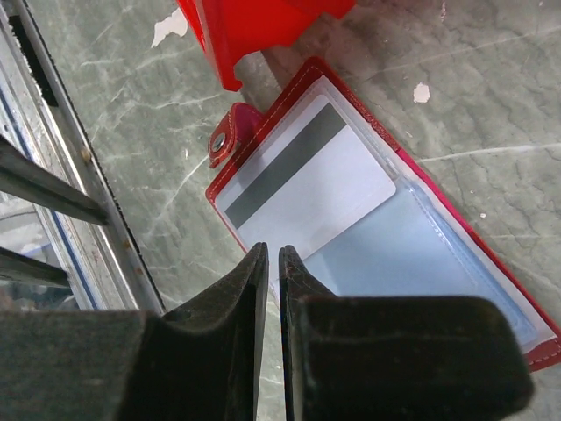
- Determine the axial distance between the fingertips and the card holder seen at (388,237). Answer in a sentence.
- Looking down the gripper's axis, the fingertips are behind the card holder seen at (388,237) by 0.9 cm.
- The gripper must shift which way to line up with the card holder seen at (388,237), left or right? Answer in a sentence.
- To grasp the card holder seen at (388,237), the jaws have to slide right.
